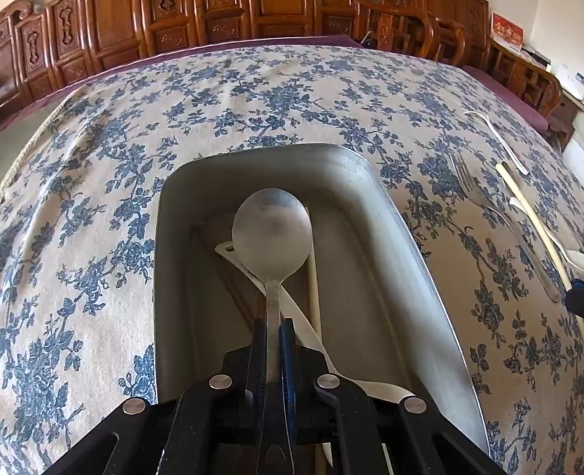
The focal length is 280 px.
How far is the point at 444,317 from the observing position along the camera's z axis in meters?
0.104

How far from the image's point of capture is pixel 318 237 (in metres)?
0.191

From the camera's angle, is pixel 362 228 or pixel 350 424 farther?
pixel 362 228

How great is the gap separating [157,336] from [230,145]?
0.206m

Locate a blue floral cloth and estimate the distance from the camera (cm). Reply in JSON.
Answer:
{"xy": [84, 203], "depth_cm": 20.9}

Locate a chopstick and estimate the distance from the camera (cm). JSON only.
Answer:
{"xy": [313, 285], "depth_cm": 16.7}

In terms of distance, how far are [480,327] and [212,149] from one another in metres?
0.272

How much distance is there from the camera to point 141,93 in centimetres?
35.3

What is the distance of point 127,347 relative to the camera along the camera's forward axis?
5.45 inches

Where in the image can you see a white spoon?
[297,317]

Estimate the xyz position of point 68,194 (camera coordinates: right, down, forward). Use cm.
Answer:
(-22.7, -4.9, 21.7)

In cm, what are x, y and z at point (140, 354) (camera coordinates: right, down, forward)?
(-8.9, 6.8, 13.7)

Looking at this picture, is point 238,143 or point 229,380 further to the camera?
point 238,143

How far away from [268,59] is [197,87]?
6.19 inches

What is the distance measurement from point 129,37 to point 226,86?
98.3 centimetres

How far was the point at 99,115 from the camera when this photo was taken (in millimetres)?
316

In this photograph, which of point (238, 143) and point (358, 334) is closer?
point (358, 334)

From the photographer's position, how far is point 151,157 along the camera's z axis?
9.67 inches

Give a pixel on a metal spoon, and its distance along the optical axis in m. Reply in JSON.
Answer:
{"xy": [272, 230], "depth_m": 0.150}

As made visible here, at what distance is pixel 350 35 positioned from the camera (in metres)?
0.988

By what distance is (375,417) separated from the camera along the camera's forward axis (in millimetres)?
61

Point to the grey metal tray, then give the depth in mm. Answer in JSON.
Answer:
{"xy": [415, 257], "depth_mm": 125}
